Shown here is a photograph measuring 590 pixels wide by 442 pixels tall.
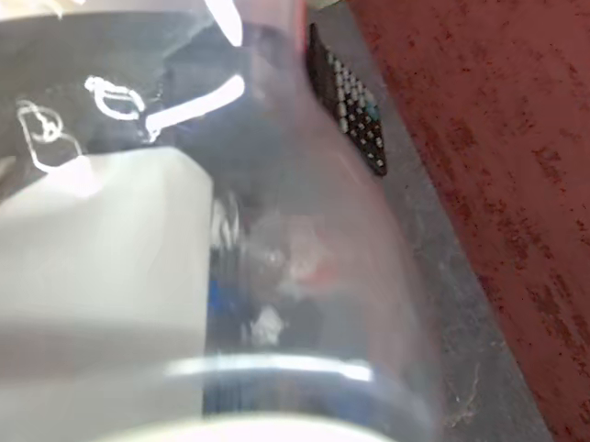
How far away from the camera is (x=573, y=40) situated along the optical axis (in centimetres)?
80.0

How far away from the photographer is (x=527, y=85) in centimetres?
83.5

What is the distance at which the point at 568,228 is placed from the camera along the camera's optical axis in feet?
2.696

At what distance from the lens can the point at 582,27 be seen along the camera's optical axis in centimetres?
79.4

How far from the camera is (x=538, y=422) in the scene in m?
0.774

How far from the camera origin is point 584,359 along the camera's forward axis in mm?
825

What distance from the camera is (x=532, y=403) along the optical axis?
785 millimetres

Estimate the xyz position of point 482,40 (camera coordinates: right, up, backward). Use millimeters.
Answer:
(230, 222, -862)

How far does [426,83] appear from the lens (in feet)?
2.996

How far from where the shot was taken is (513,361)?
79.5 centimetres
